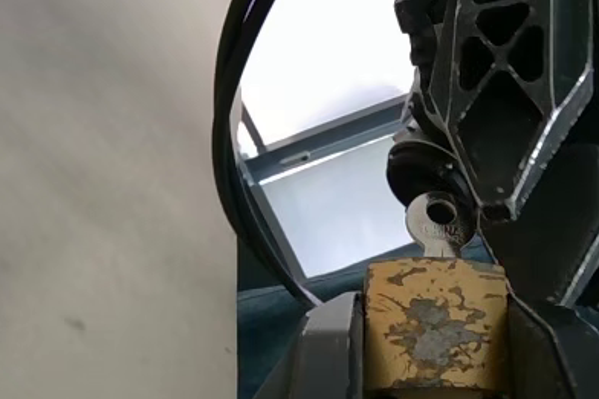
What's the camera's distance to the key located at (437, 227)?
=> I'd say 4.3 in.
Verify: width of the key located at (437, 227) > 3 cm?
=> nope
